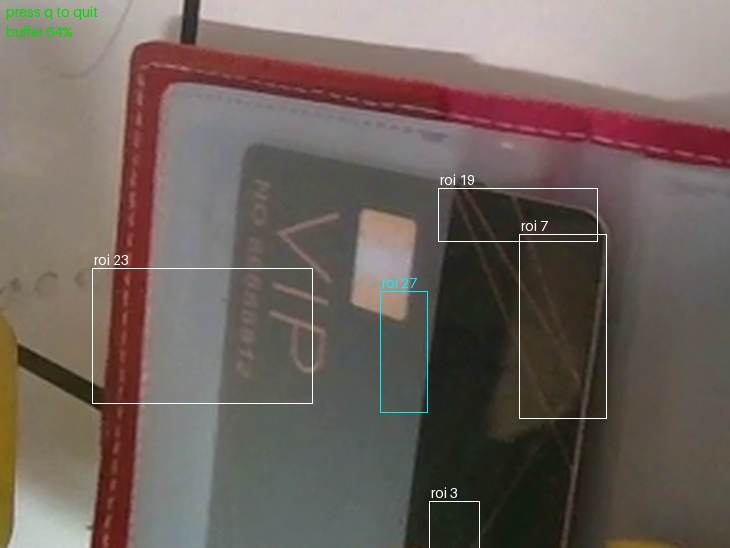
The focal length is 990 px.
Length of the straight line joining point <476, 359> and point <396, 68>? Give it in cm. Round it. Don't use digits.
four centimetres
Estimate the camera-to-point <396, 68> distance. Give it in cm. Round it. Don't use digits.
twelve centimetres
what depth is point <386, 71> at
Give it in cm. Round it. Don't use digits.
twelve centimetres
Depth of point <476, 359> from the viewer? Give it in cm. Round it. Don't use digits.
eleven centimetres
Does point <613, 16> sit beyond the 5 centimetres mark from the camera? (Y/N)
Y
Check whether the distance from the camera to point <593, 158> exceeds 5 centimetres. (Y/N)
Y
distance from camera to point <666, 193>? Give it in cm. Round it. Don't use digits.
nine centimetres
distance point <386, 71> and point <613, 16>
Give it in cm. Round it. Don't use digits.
three centimetres
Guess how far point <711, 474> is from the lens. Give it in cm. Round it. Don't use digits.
nine centimetres
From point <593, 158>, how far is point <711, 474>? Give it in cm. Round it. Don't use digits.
three centimetres
